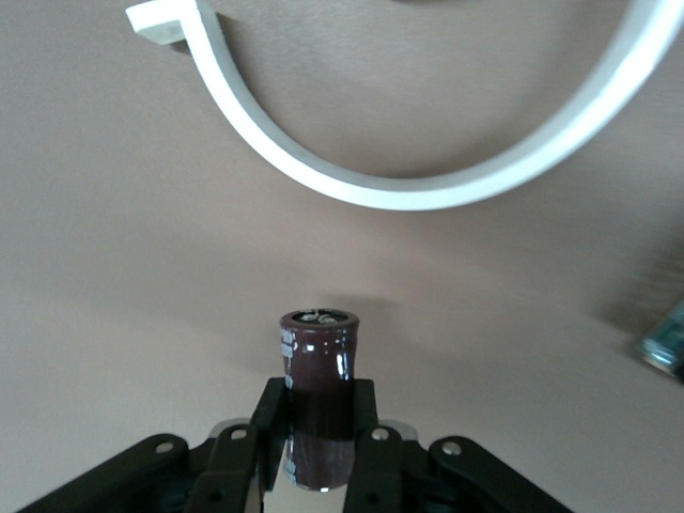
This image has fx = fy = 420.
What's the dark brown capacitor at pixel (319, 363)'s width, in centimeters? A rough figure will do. About 2cm, judging by the image.
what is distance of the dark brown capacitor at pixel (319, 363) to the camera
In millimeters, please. 143mm or so.
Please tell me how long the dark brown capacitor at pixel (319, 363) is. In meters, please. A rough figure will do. around 0.07m
